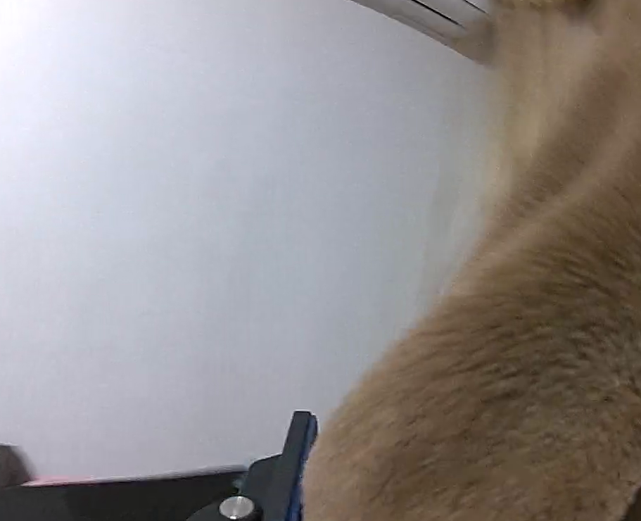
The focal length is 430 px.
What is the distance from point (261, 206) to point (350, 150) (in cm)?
35.0

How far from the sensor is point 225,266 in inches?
47.02

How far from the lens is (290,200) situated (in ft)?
4.179

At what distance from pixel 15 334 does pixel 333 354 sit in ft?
3.120

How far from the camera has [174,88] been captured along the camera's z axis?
1.144m

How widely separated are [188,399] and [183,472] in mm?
225

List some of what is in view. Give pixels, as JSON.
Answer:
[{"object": "brown fleece garment", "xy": [606, 326]}]

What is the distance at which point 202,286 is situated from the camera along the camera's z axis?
1.166 meters

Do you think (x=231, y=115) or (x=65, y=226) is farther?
(x=231, y=115)

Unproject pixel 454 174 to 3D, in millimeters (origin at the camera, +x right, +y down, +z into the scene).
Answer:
(487, -326, 1522)

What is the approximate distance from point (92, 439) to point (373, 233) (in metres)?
1.058

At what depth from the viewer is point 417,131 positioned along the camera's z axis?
1464 millimetres

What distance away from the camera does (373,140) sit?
1.392m

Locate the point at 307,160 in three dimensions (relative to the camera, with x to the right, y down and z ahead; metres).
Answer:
(-0.041, -0.306, 1.298)

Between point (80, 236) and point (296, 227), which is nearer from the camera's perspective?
point (80, 236)

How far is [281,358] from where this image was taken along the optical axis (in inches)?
49.08

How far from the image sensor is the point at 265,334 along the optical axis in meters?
1.231

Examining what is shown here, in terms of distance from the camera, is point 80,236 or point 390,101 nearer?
point 80,236
